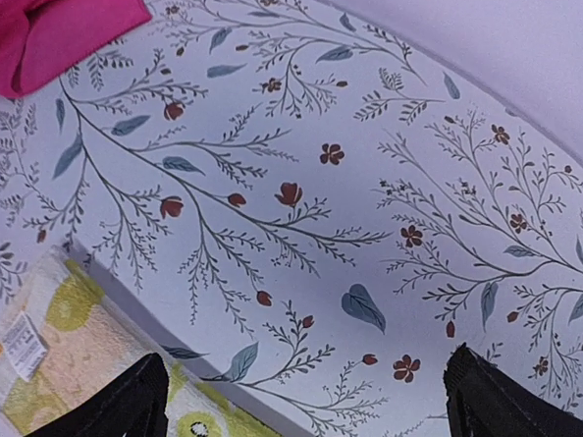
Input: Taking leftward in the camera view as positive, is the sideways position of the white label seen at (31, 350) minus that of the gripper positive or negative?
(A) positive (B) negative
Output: A
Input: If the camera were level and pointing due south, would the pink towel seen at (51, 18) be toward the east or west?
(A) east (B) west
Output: A
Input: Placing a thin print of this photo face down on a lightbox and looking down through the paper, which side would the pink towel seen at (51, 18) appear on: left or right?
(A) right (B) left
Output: A
